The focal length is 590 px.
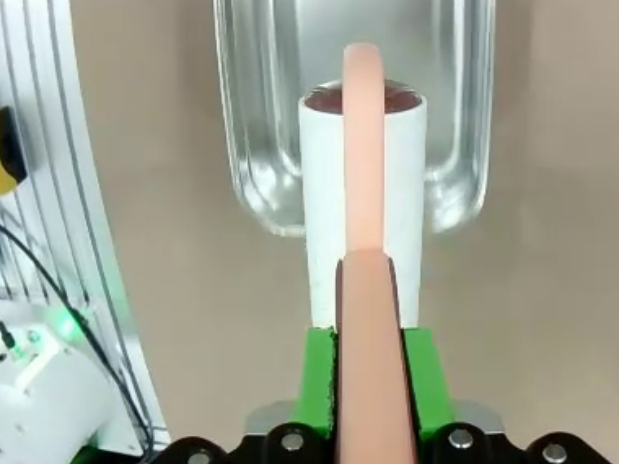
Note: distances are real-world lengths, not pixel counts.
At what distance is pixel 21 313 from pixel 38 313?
0.026 meters

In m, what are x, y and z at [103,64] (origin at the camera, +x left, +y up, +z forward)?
(0.130, 0.103, 0.345)

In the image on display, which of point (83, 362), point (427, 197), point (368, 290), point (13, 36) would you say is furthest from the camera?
point (83, 362)

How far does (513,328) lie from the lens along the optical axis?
37.6 cm

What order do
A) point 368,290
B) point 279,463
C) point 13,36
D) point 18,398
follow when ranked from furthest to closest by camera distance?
point 18,398, point 13,36, point 368,290, point 279,463

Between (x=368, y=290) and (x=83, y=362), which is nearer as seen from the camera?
(x=368, y=290)

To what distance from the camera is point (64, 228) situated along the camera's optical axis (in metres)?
0.597

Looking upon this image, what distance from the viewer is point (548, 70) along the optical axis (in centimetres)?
29.8

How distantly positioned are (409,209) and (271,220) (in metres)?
0.117

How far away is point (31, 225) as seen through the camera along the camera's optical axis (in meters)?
0.603

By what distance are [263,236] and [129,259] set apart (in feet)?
0.342

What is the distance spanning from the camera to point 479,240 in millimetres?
352

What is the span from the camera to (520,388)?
399 mm

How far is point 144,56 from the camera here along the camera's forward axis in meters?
0.339

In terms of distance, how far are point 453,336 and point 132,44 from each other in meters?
0.279

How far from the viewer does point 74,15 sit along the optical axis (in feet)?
1.097

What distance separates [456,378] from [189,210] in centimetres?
21.8

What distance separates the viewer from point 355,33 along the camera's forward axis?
1.018 ft

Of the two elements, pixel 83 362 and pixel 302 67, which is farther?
pixel 83 362

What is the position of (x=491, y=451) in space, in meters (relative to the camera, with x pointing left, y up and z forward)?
(-0.035, -0.043, 0.107)

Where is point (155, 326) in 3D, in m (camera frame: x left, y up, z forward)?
(0.116, -0.070, 0.433)

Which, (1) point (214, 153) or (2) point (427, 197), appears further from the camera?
(1) point (214, 153)

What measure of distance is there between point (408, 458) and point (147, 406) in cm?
64.9
